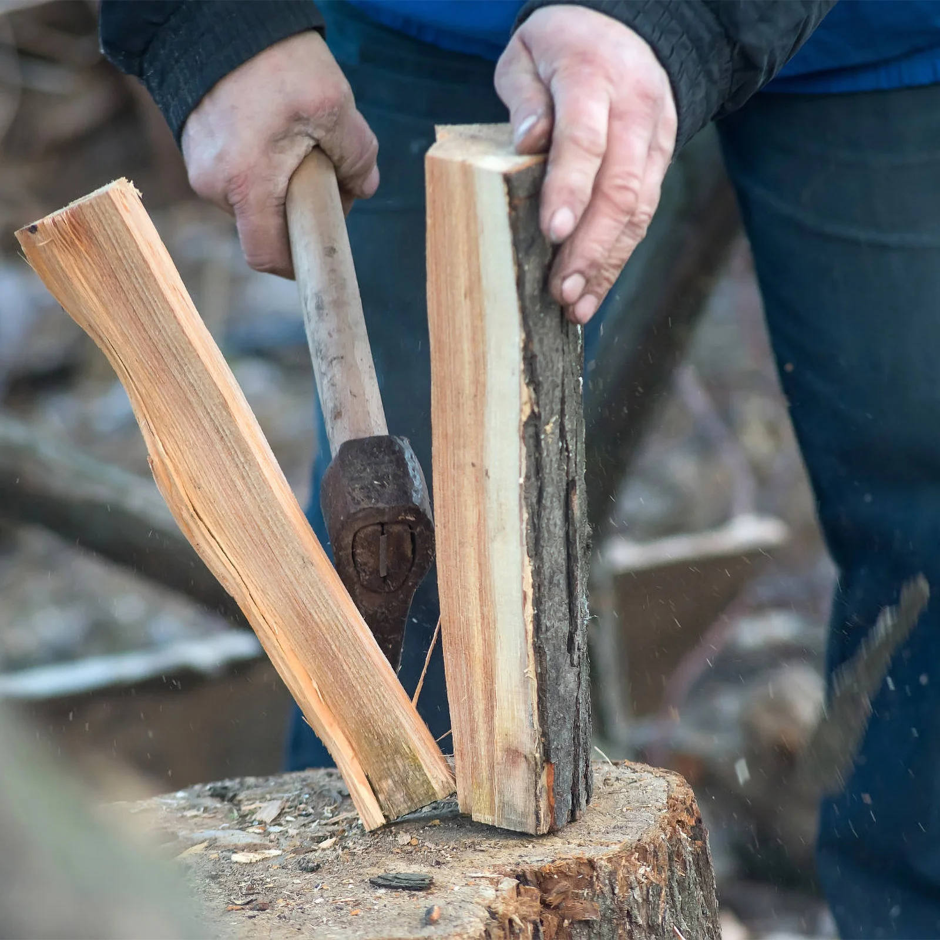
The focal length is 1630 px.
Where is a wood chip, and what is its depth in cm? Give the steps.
Position in the image: (402, 881)
Endpoints: (369, 880), (433, 882)
Apparent size = √((433 - 369)² + (882 - 880)²) = 64 px
Real size ≈ 3.2 cm
Depth = focal length × real size / apparent size = 1630 × 3.2 / 64 = 81.5 cm
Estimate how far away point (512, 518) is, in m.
0.820
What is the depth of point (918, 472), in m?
1.042
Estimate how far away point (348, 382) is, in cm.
90.8
